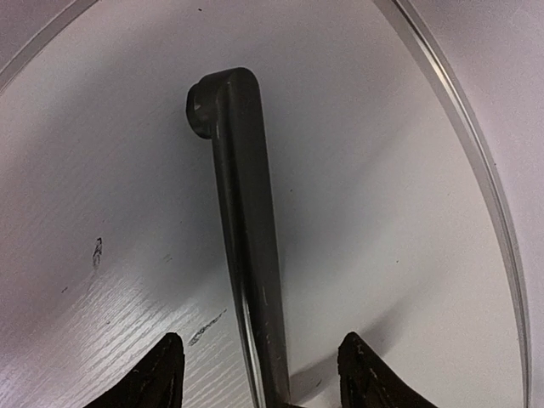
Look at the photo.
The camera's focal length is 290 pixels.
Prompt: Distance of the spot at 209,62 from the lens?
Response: 4.8 inches.

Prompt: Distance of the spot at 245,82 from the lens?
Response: 3.8 inches.

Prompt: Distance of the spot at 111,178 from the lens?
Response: 4.5 inches.

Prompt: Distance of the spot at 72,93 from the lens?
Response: 4.2 inches.

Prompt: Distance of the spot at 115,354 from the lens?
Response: 4.8 inches.

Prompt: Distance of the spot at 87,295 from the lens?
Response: 4.6 inches.

